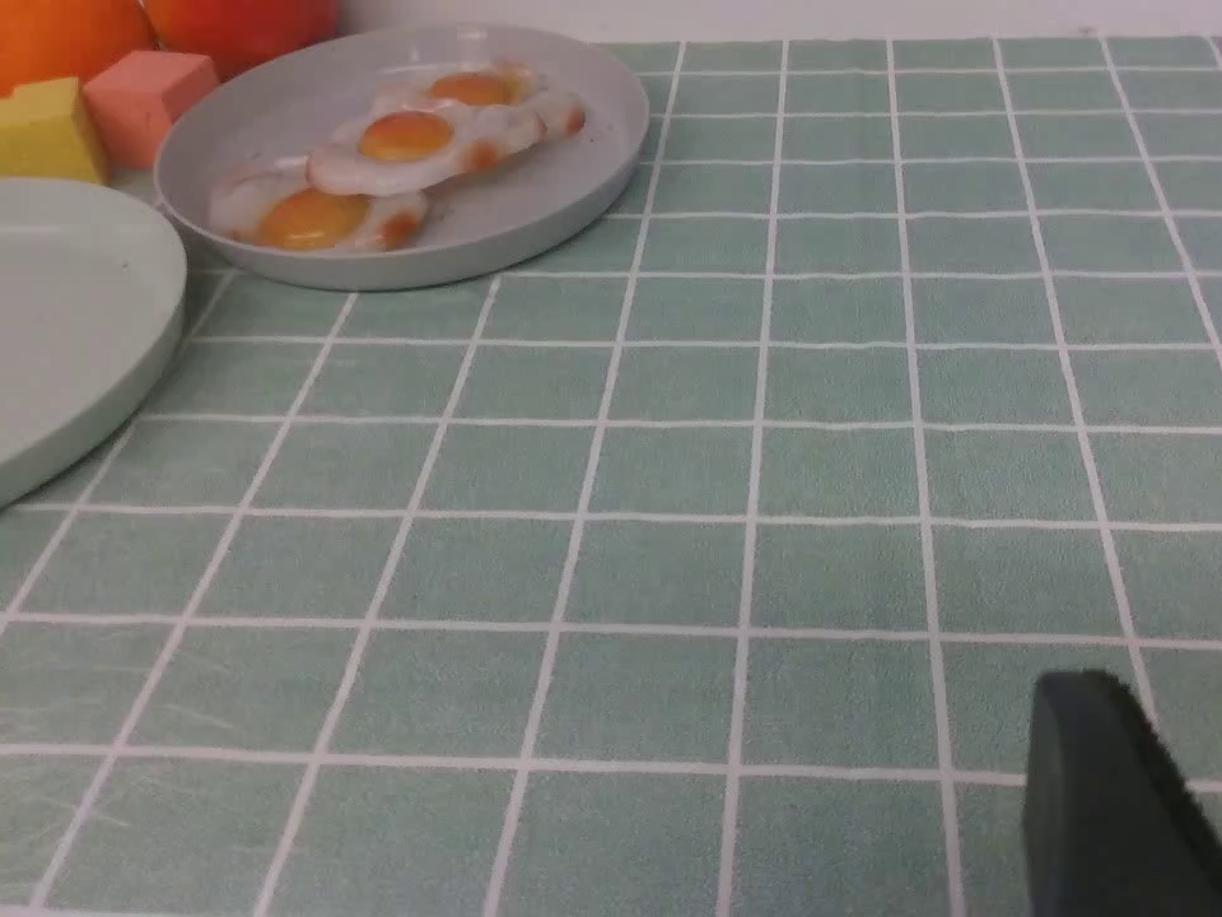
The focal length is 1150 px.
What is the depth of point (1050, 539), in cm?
30.9
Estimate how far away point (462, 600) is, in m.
0.301
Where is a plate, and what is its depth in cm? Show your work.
Pixel: (509, 212)
Edge pixels: (155, 185), (645, 131)
Apparent size = sqrt((645 - 155)^2 + (185 - 131)^2) = 493 px
True size ≈ 18.2 cm
Distance = focal length * true size / apparent size = 1150 * 18.2 / 493 = 42.5 cm
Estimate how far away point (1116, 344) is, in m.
0.369
